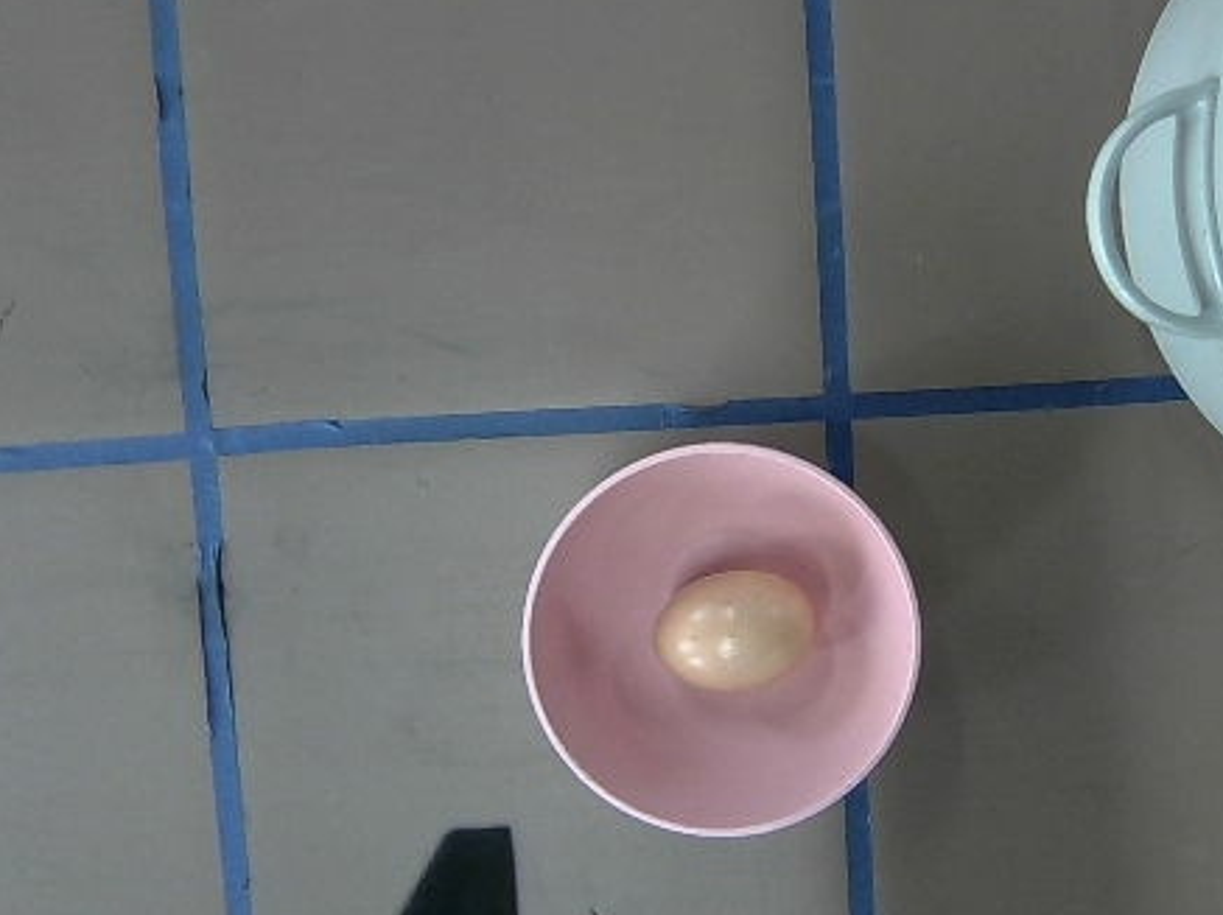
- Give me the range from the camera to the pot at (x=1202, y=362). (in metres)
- ~0.410 metres
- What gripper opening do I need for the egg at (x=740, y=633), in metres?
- ~0.056 metres
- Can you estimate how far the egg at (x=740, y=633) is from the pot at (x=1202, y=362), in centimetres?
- ~18.9 centimetres
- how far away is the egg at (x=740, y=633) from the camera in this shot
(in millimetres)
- ~471 millimetres
